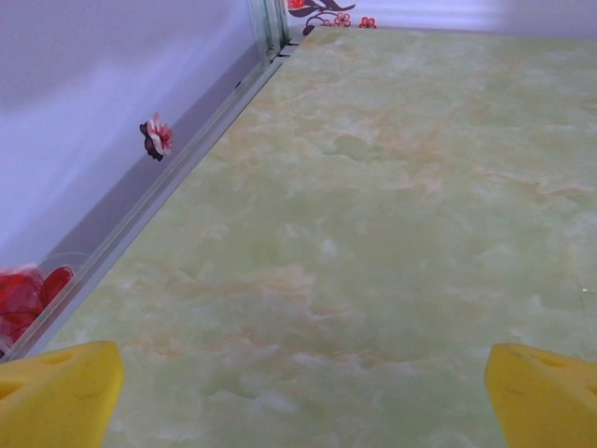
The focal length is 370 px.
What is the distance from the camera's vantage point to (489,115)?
295 mm

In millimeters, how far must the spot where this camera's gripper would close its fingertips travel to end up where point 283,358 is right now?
102

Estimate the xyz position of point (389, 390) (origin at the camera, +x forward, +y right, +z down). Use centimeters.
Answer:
(17.3, 4.3, 7.9)

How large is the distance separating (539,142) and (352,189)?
145 mm

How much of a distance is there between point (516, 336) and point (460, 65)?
0.270m

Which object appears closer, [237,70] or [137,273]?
[137,273]

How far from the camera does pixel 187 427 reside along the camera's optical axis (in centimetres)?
17.3

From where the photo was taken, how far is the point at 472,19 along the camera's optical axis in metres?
0.388

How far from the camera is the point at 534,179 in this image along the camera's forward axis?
0.805ft

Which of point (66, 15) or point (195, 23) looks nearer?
point (66, 15)

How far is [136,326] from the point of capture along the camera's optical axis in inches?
8.34

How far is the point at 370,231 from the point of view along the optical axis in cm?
23.5

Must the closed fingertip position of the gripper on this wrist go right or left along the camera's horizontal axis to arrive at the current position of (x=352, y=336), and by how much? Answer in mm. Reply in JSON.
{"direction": "right", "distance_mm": 27}

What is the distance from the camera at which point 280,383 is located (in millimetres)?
181

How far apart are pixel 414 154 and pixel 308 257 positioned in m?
0.119

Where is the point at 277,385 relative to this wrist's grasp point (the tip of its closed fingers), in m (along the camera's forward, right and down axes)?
(0.085, -0.011, 0.050)

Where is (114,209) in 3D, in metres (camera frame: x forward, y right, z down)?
(0.325, -0.164, -0.013)

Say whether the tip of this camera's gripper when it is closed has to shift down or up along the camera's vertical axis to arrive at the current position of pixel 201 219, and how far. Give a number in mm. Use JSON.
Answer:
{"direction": "up", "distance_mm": 33}

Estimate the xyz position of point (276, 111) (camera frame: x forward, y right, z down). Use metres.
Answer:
(0.336, -0.020, -0.103)

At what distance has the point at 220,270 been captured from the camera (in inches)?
9.04

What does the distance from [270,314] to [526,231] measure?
16.1cm

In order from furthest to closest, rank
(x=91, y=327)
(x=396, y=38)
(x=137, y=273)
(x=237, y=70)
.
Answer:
(x=237, y=70) → (x=396, y=38) → (x=137, y=273) → (x=91, y=327)

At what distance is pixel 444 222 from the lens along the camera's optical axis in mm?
232

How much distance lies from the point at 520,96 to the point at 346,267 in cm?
22.4

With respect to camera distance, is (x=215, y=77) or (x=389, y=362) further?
(x=215, y=77)

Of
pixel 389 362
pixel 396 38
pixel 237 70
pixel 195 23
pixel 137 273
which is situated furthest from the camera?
pixel 237 70

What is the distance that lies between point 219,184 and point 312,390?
167 millimetres
